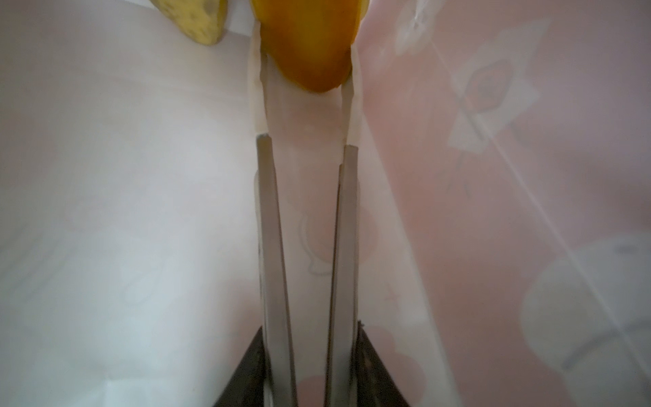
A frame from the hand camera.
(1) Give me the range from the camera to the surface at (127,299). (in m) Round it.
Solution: 0.11 m
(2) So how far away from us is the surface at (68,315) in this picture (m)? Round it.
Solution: 0.10 m
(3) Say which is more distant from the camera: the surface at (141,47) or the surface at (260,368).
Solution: the surface at (141,47)
